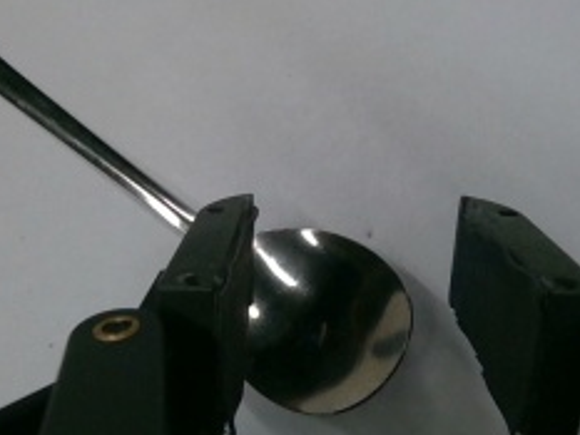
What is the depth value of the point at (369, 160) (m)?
Approx. 0.134 metres
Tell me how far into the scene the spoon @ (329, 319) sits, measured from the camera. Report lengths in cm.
Approx. 9.7 centimetres
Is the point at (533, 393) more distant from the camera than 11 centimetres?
No
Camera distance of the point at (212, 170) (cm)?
Approx. 13.8 centimetres
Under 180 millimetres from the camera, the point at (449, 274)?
Yes
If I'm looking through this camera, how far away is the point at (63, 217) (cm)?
Approx. 13.9 centimetres
